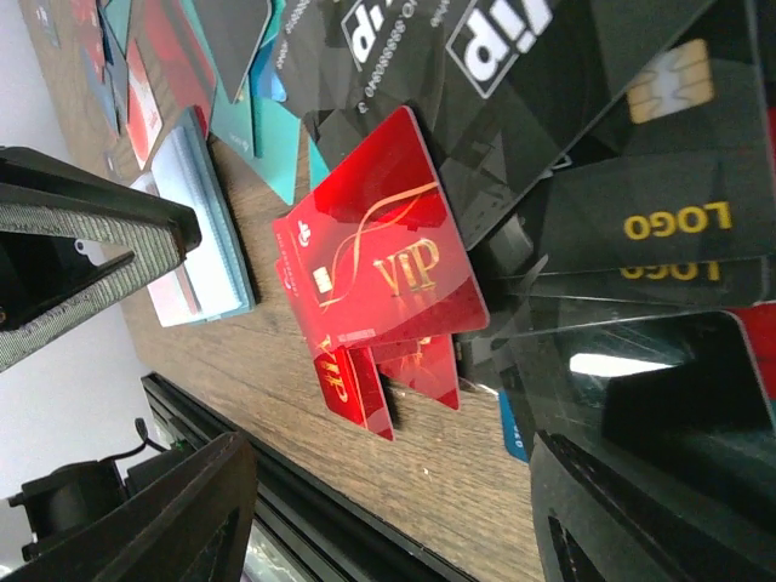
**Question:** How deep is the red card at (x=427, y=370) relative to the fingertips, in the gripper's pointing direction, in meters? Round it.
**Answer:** 0.04 m.

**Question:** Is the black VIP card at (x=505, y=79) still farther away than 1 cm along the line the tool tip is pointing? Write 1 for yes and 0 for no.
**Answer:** 1

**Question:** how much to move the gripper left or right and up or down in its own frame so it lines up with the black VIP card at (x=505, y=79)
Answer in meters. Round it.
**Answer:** Right 0.02 m, up 0.07 m.

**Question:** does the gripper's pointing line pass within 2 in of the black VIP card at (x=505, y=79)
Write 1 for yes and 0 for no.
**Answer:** 0

